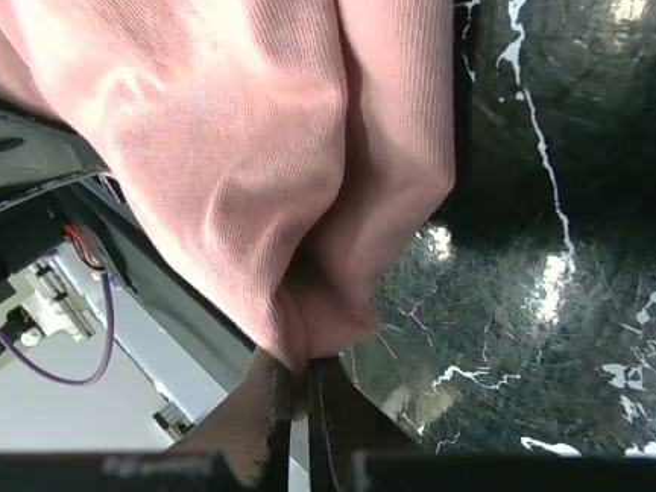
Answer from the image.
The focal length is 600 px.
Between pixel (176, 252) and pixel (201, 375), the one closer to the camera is pixel (176, 252).
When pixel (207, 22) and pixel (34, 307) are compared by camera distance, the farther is pixel (34, 307).
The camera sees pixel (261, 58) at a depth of 11.3 cm.
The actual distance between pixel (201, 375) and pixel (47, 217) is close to 17.8 cm.
